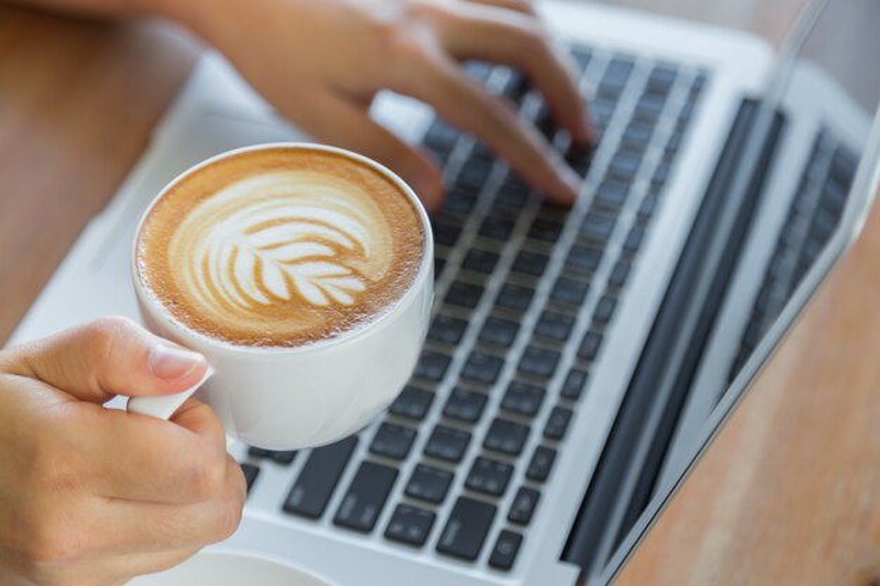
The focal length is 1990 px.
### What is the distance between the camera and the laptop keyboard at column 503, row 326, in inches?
Around 29.0 inches.

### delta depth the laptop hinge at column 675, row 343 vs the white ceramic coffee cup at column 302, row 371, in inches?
The gap is 7.9 inches.

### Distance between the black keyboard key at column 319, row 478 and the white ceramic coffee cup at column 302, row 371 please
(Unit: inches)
Looks like 5.6 inches.

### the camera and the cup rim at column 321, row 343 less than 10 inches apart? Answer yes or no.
no

